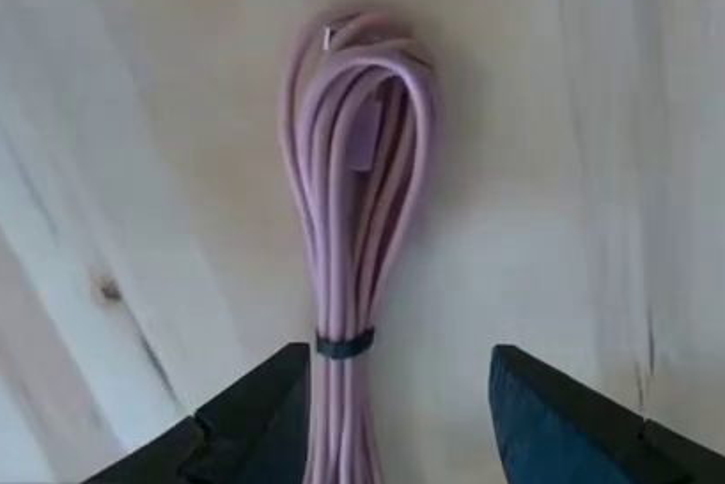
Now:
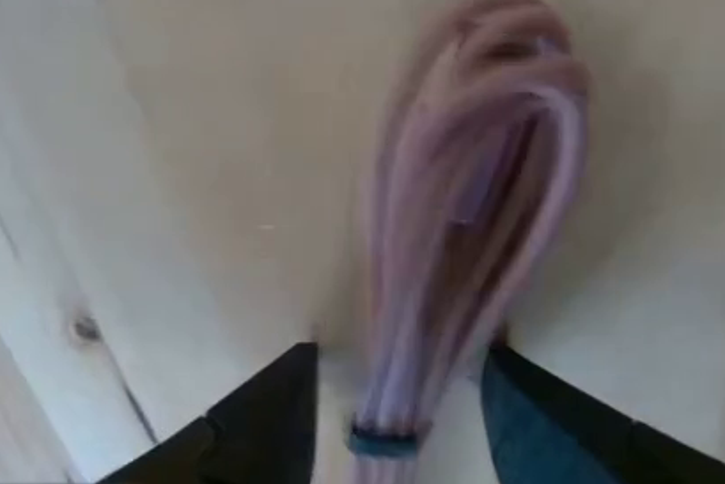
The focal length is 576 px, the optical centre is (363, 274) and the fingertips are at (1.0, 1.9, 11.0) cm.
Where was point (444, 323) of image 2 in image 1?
[364, 249]
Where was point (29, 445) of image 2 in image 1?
[63, 392]
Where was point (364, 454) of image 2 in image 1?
[325, 357]
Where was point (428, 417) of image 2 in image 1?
[368, 323]
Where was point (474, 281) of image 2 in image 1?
[380, 212]
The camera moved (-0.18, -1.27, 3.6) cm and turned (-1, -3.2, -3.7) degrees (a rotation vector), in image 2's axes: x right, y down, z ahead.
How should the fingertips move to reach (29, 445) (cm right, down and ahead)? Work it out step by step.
Match in image 1: (63, 392)
Lens distortion: small
With the camera's turn undone = (63, 392) rotated by (1, 3.2, 3.7) degrees = (97, 361)
Shift in y = 361 - 445 = -84 px
Pixels from centre = 361 - 274 = 87 px
Depth = (focal length * move down - pixels from centre * move ahead) / shift = (576 * (-1.27) - 87 * 3.6) / (-84) = (-731.52 - 313.2) / (-84) = -1044.72 / (-84) = 12.4 cm
Right of the camera = (x - centre x) * depth / focal length = (29 - 363) * 12.4 / 576 = -7.2 cm
Down from the camera = (y - centre y) * depth / focal length = (445 - 274) * 12.4 / 576 = 3.7 cm
Offset = (right, down, depth) - fingertips = (-7.2, 3.7, 12.4) - (1.0, 1.9, 11.0) = (-8.2, 1.8, 1.4) cm
Between the fingers? no
